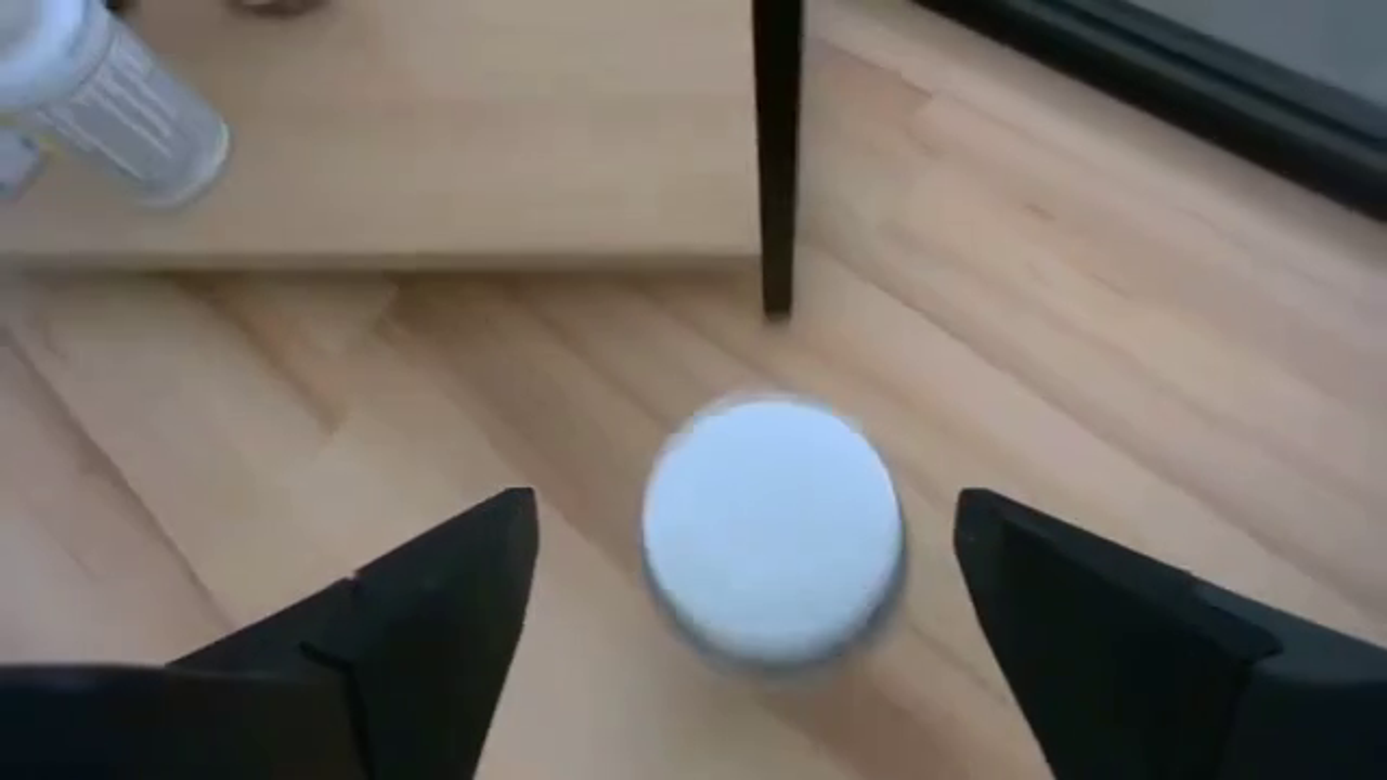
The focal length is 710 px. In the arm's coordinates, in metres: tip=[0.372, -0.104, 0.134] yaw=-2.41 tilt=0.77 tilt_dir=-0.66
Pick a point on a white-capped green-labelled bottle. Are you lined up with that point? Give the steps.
White-capped green-labelled bottle: at (772, 523)
Where the gripper would land if it went straight down: (769, 548)
Error right in the image ~ 0.000 m
Error up in the image ~ 0.005 m
Image right, in the arm's axes = (cos(yaw), sin(yaw)) = (cos(-2.41), sin(-2.41)) = (-0.744, -0.668)
Image up, in the arm's axes = (-sin(yaw), cos(yaw)) = (0.668, -0.744)
Move = error right * image right + error up * image up = 0.000 * (-0.744, -0.668) + 0.005 * (0.668, -0.744) = (0.003, -0.004) m
Goal = tip + move = (0.372, -0.104) + (0.003, -0.004) = (0.375, -0.108) m
Distance to move = sqrt(0.003**2 + (-0.004)**2) = 0.005 m
Lined up (within 0.02 m)? 0.005 < 0.02, so yes
